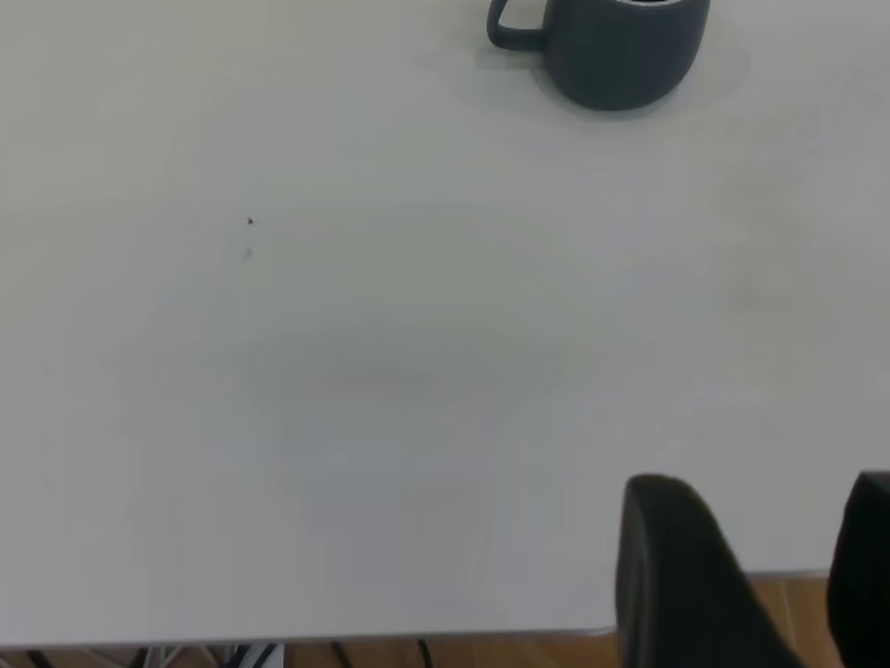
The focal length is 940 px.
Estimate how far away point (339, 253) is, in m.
0.553
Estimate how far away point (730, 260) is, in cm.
54.3
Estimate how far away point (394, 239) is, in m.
0.556
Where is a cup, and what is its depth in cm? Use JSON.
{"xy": [618, 39], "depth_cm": 53.5}
